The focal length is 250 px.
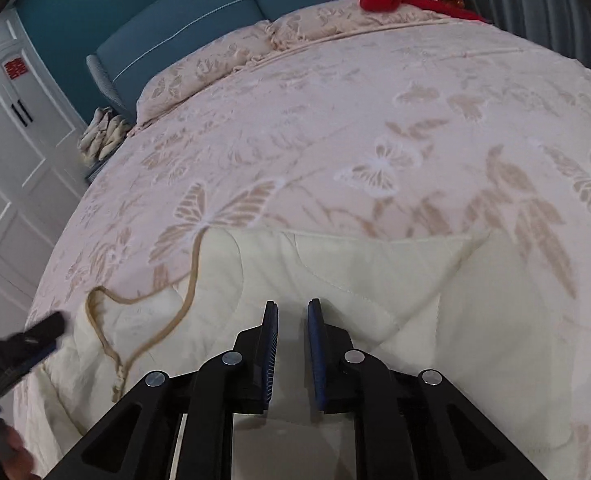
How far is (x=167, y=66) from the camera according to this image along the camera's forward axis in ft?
3.009

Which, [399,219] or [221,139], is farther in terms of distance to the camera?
[221,139]

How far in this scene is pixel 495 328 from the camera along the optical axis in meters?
0.088

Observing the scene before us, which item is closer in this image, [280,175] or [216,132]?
[280,175]

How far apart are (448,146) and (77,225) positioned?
736 millimetres

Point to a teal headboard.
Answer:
(178, 18)

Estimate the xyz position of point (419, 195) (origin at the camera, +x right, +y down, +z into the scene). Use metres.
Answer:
(0.082, -0.030, 0.152)

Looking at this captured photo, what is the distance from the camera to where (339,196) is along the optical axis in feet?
0.586

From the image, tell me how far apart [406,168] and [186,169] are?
0.283 m

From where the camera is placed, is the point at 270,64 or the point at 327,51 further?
the point at 270,64

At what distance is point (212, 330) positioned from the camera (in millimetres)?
145

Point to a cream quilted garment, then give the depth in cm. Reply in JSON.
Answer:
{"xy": [374, 284], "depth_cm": 12.8}

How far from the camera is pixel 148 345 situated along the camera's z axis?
0.157 metres

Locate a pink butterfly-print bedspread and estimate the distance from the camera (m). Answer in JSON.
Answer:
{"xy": [374, 137], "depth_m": 0.210}

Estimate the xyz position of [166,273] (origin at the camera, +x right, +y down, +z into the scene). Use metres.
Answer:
(-0.113, 0.028, 0.200)

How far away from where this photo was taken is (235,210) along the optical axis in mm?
214

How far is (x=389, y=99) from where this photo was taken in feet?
0.821

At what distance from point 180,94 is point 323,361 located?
1021 millimetres

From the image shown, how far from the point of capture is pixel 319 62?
46.1 cm

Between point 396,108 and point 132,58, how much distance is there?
1399 millimetres
